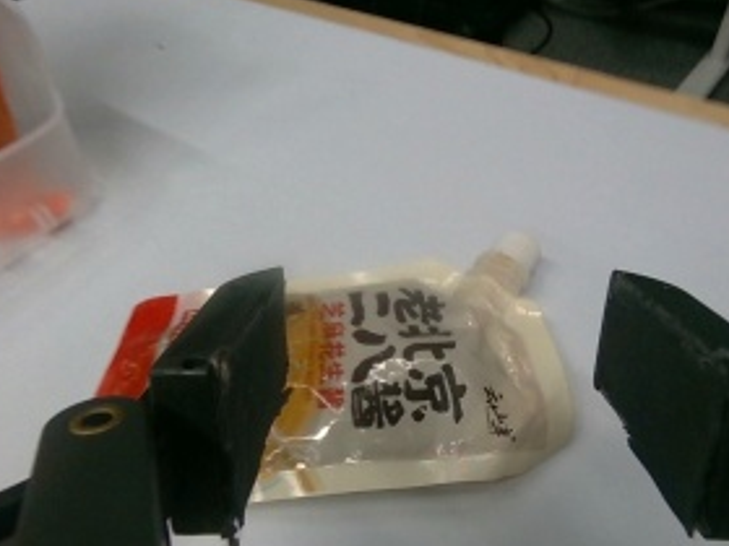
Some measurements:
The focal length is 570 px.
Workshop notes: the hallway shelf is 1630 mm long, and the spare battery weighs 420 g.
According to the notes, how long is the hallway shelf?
The hallway shelf is 1630 mm long.
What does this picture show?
It shows a robot's dark gripper jaws around a spouted pouch with Chinese writing on a white tabletop.
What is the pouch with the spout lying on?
The pouch is lying on a white table.
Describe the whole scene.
A cream and red pouch with a white spout and Chinese lettering lies on a white table, between the two dark jaws of a gripper. A translucent container with something orange in it is at the left edge. Beyond the table's wood-coloured edge, the background is dark, with a grey floor partly visible.
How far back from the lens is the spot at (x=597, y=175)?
0.263 metres
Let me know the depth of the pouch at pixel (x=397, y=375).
0.180 metres
